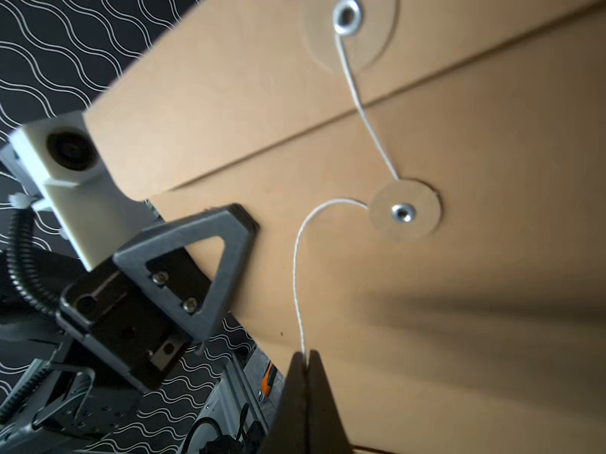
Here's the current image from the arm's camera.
- far object the spot at [458, 99] vs the round cardboard disc at [403, 212]: round cardboard disc at [403, 212]
- distance between the round cardboard disc at [403, 212] and the metal eyelet at [346, 17] (cm): 5
- the metal eyelet at [346, 17] z-depth (cm): 6
- distance camera to the spot at [249, 55] (cm): 7
- the spot at [510, 339] distance from viewpoint (cm): 9
- distance camera to the spot at [50, 374] (cm): 22
- lens-to-spot at [344, 105] distance (cm): 6
